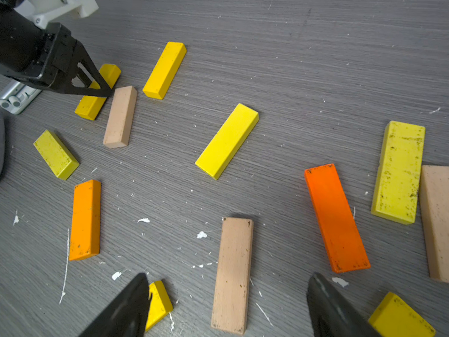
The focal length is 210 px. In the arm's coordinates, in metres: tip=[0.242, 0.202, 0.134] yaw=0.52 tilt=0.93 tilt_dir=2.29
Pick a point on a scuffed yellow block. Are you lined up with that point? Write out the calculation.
Scuffed yellow block: pixel (61, 161)
Spot straight below the gripper: (268, 275)
Gap right in the image ~ -0.286 m
Gap up in the image ~ 0.135 m
Image right, in the arm's axes = (cos(yaw), sin(yaw)) = (cos(0.52), sin(0.52)) = (0.868, 0.497)
Image up, in the arm's axes = (-sin(yaw), cos(yaw)) = (-0.497, 0.868)
Move = gap right * image right + gap up * image up = -0.286 * (0.868, 0.497) + 0.135 * (-0.497, 0.868) = (-0.315, -0.025) m
Goal = tip + move = (0.242, 0.202) + (-0.315, -0.025) = (-0.073, 0.177) m
Distance to move = sqrt((-0.315)**2 + (-0.025)**2) = 0.316 m
Lined up (within 0.02 m)? 0.316 >= 0.02, so no
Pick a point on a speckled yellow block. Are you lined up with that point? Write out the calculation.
Speckled yellow block: pixel (91, 103)
Spot straight below the gripper: (268, 275)
Gap right in the image ~ -0.257 m
Gap up in the image ~ 0.221 m
Image right, in the arm's axes = (cos(yaw), sin(yaw)) = (cos(0.52), sin(0.52)) = (0.868, 0.497)
Image up, in the arm's axes = (-sin(yaw), cos(yaw)) = (-0.497, 0.868)
Move = gap right * image right + gap up * image up = -0.257 * (0.868, 0.497) + 0.221 * (-0.497, 0.868) = (-0.333, 0.064) m
Goal = tip + move = (0.242, 0.202) + (-0.333, 0.064) = (-0.091, 0.266) m
Distance to move = sqrt((-0.333)**2 + 0.064**2) = 0.339 m
Lined up (within 0.02 m)? 0.339 >= 0.02, so no
